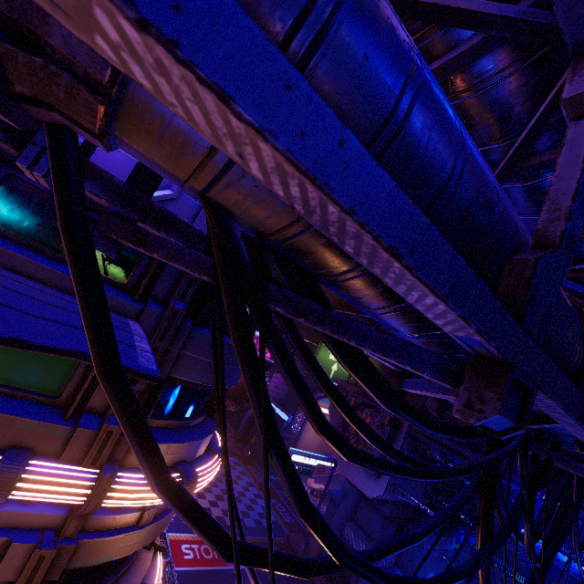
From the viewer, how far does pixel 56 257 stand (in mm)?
6570

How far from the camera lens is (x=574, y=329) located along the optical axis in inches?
106

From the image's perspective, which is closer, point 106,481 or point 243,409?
point 106,481

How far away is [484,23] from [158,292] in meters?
7.62

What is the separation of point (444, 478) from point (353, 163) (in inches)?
135

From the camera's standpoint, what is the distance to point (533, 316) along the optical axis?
1566 millimetres

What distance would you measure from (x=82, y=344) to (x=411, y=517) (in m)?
31.6

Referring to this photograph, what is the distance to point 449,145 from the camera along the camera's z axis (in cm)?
148

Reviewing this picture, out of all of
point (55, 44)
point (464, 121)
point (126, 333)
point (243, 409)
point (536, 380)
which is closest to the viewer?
point (55, 44)

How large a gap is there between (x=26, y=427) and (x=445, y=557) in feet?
101

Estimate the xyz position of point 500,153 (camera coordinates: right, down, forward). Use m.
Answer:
(2.45, -1.63, 3.44)

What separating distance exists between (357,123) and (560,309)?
2.52m

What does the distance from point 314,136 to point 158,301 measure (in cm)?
780

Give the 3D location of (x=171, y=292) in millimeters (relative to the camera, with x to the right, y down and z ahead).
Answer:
(-3212, 12, 7758)

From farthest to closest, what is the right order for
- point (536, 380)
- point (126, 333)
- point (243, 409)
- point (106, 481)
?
point (243, 409) > point (106, 481) > point (126, 333) > point (536, 380)

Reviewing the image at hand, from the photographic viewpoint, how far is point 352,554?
7.86 ft

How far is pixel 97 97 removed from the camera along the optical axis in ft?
3.41

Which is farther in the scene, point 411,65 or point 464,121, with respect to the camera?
point 464,121

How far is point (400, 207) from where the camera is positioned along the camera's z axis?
0.91m

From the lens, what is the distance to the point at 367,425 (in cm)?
277

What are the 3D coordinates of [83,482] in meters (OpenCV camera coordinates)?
(-4.46, 4.07, 6.24)

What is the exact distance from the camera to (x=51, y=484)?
595cm

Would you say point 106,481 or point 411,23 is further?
point 106,481
